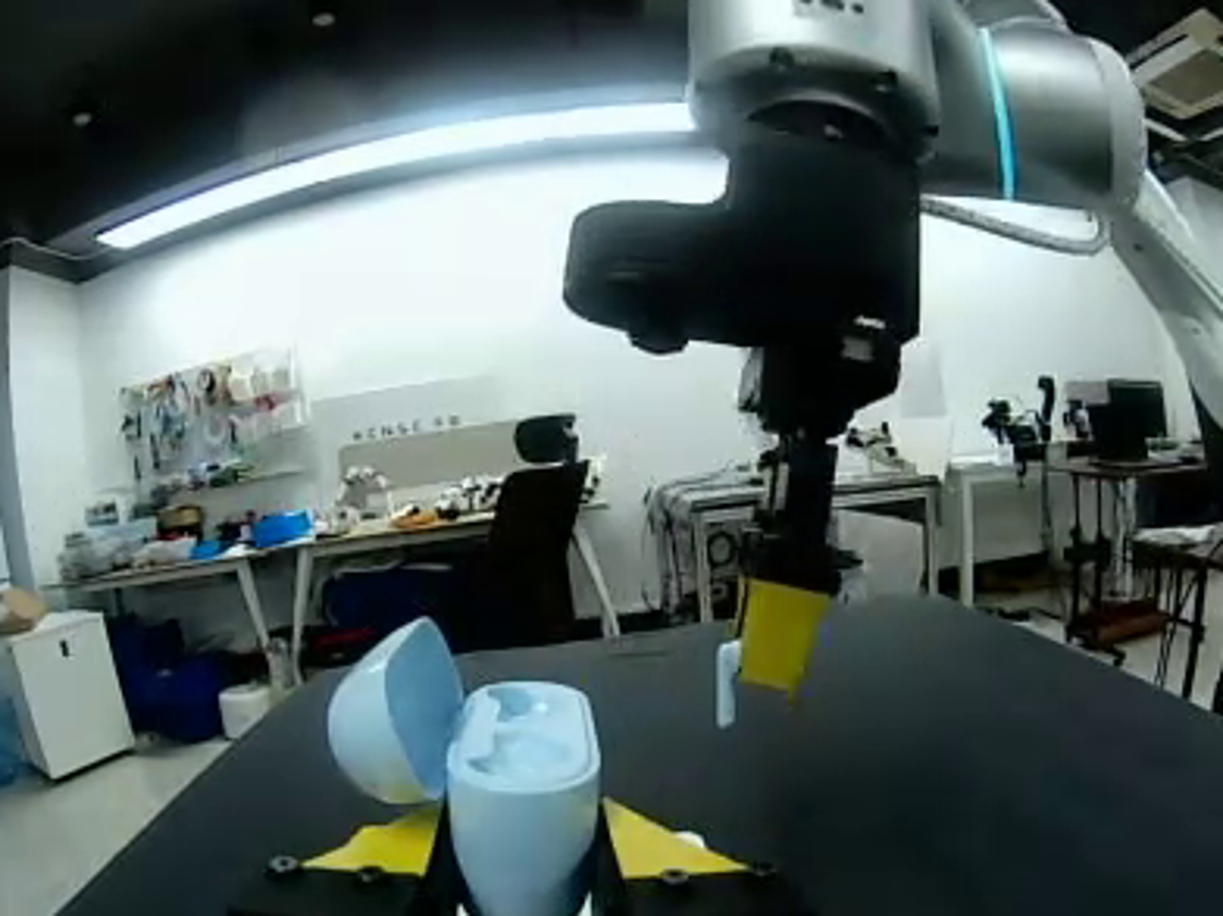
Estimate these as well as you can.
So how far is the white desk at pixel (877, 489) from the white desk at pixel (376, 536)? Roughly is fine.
approx. 1915 millimeters
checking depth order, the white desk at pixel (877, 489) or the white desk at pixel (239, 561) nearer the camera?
the white desk at pixel (877, 489)
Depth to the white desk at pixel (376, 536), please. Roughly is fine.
approx. 2594 millimeters
